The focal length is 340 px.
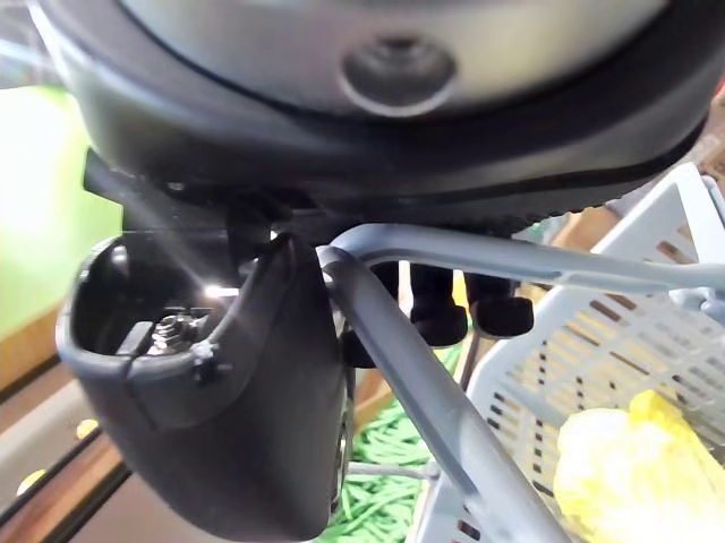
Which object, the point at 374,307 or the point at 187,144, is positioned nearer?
the point at 187,144

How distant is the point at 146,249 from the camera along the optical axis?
0.057 meters

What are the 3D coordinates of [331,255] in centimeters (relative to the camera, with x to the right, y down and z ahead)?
(-0.9, -0.5, 8.1)

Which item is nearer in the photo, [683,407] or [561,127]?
[561,127]

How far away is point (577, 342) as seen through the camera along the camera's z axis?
0.278m

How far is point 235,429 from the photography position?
0.165 ft

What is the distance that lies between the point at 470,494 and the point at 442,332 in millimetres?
63

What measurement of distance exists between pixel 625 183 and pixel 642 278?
0.202 feet

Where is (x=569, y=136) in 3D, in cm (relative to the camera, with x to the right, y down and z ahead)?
(3.0, -2.1, 5.1)

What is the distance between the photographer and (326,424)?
76 millimetres

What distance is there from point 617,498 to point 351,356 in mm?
254

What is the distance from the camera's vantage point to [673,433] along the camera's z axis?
0.777 feet

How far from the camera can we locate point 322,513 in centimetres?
7.8

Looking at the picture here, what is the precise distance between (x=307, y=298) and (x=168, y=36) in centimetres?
4.4

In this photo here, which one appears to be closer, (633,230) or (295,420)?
(295,420)

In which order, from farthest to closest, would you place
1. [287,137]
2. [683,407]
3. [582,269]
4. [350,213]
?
[683,407], [582,269], [350,213], [287,137]

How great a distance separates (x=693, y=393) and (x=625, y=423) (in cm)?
5.1

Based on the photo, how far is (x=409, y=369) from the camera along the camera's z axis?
73mm

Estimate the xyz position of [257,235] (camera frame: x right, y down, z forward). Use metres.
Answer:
(-0.020, -0.008, 0.062)

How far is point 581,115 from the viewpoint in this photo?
0.049 m

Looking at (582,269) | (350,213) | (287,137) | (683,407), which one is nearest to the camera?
(287,137)

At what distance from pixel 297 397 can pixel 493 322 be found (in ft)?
0.254

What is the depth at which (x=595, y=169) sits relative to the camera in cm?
5.8
